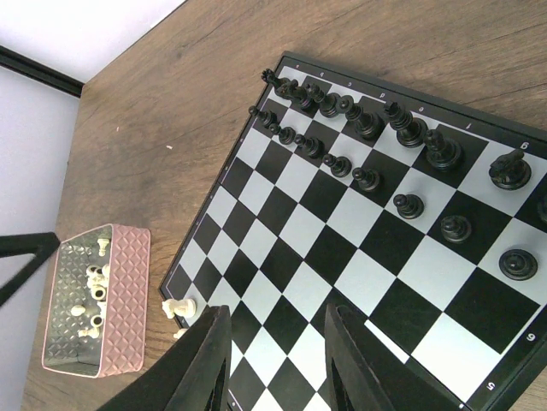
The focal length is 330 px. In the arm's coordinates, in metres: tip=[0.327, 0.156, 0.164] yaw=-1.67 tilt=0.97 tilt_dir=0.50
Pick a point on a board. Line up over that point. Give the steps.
Board: at (285, 240)
Spot straight below the gripper: (422, 319)
Offset right in the picture ≈ -0.096 m
Offset up in the picture ≈ 0.060 m
Picture right, in the arm's axes = (cos(yaw), sin(yaw)) = (cos(-1.67), sin(-1.67)) = (-0.099, -0.995)
Picture up, in the arm's axes = (-sin(yaw), cos(yaw)) = (0.995, -0.099)
Move = offset right × picture right + offset up × picture up = -0.096 × (-0.099, -0.995) + 0.060 × (0.995, -0.099) = (0.069, 0.090) m
Target = tip + move = (0.327, 0.156) + (0.069, 0.090) = (0.396, 0.246) m
Distance to move = √(0.069² + 0.090²) = 0.113 m
Lined up before the move (within 0.02 m)? 0.113 ≥ 0.02, so no
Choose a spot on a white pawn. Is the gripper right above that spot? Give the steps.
White pawn: at (173, 307)
Spot straight below the gripper: (422, 319)
Offset right in the picture ≈ -0.212 m
Offset up in the picture ≈ 0.008 m
Picture right, in the arm's axes = (cos(yaw), sin(yaw)) = (cos(-1.67), sin(-1.67)) = (-0.099, -0.995)
Picture up, in the arm's axes = (-sin(yaw), cos(yaw)) = (0.995, -0.099)
Move = offset right × picture right + offset up × picture up = -0.212 × (-0.099, -0.995) + 0.008 × (0.995, -0.099) = (0.029, 0.210) m
Target = tip + move = (0.327, 0.156) + (0.029, 0.210) = (0.356, 0.366) m
Distance to move = √(0.029² + 0.210²) = 0.212 m
Lined up (within 0.02 m)? 0.212 ≥ 0.02, so no
